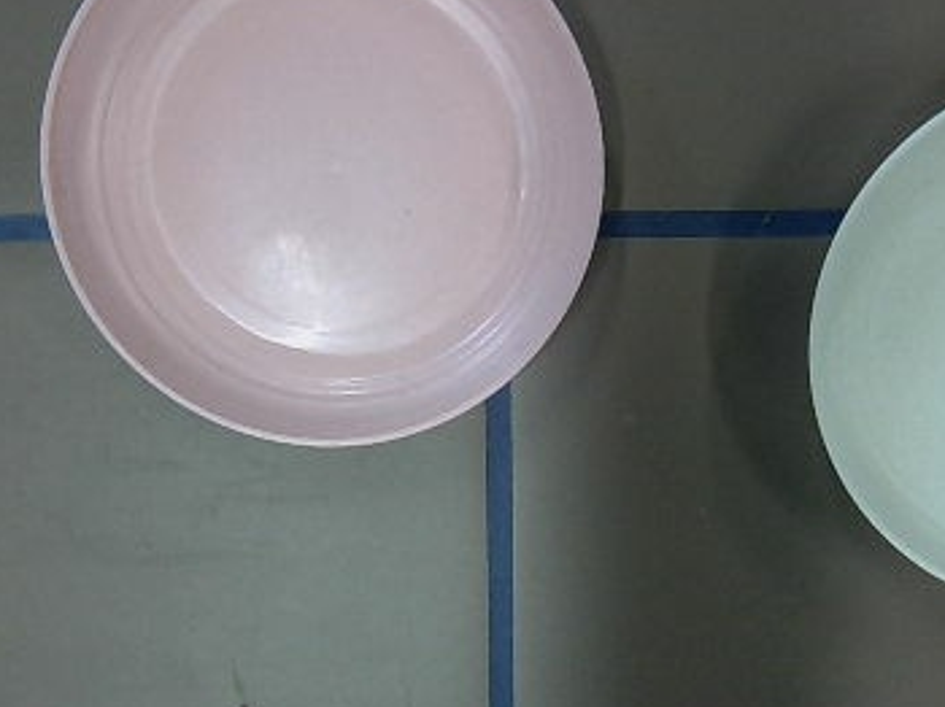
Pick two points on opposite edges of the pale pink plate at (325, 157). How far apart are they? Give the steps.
Actual size ≈ 20.2 cm
Edges: (41, 160), (603, 160)
Size in pixels = 603 - 41 = 562 px
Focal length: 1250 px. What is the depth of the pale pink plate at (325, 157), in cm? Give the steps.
Distance = focal length · actual size / size in pixels = 1250 · 20.2 / 562 = 44.9 cm
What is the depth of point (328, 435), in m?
0.469
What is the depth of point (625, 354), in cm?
48.5
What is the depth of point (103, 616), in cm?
50.1
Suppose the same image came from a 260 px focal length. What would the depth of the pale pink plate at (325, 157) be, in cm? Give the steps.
Distance = focal length · actual size / size in pixels = 260 · 20.2 / 562 = 9.3 cm
